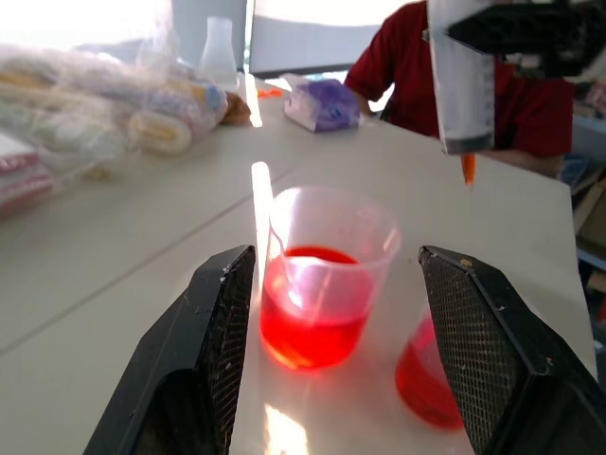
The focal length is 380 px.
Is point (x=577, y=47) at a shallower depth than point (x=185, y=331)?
no
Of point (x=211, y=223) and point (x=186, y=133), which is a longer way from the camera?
point (x=186, y=133)
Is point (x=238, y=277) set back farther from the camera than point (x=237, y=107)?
no
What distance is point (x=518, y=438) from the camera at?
6.3 centimetres
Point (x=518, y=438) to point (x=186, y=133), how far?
51.4 centimetres
